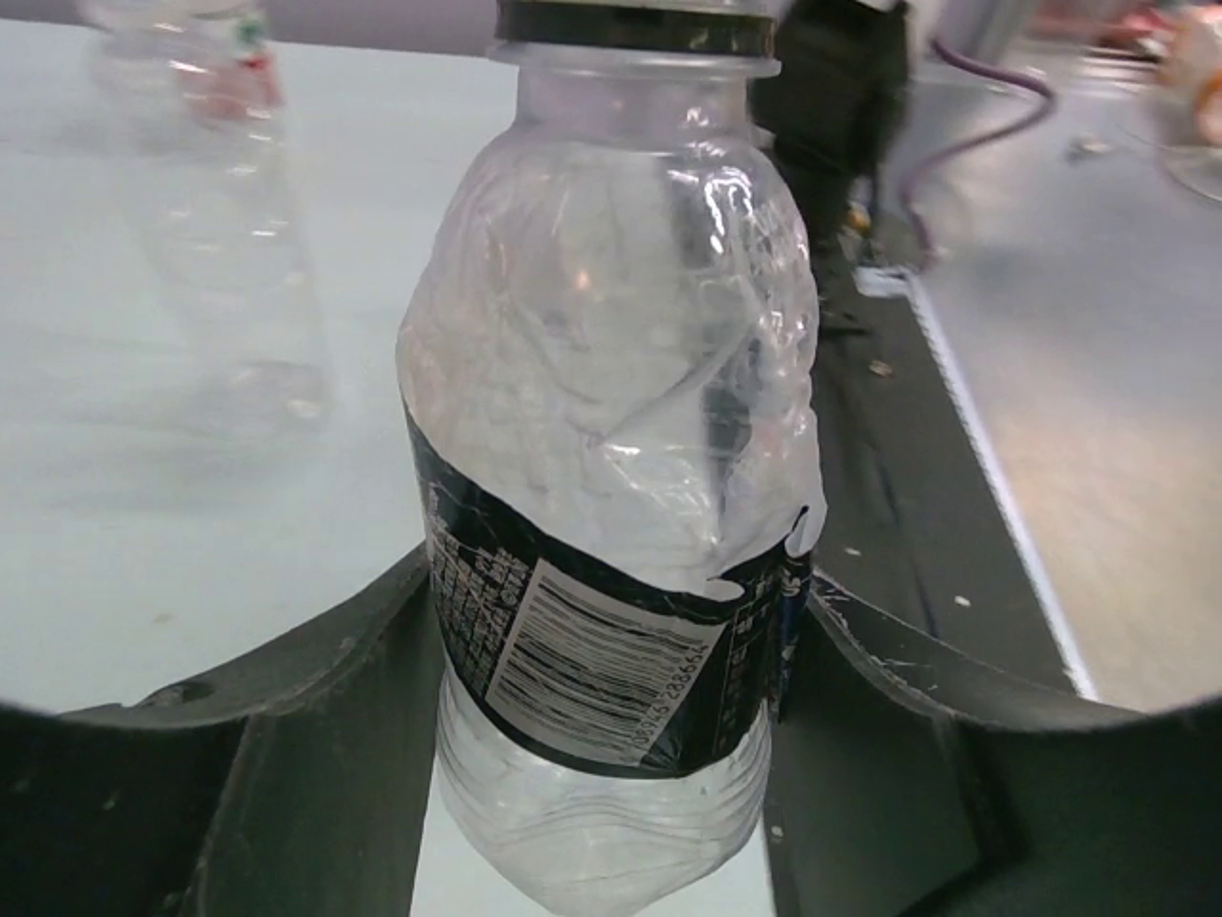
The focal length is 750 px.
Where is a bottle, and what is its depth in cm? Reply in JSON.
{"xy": [611, 384], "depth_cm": 8.4}
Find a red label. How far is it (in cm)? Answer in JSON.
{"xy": [199, 83], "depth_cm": 25.5}
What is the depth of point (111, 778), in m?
0.048
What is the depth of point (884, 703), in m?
0.078
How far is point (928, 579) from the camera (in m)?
0.359
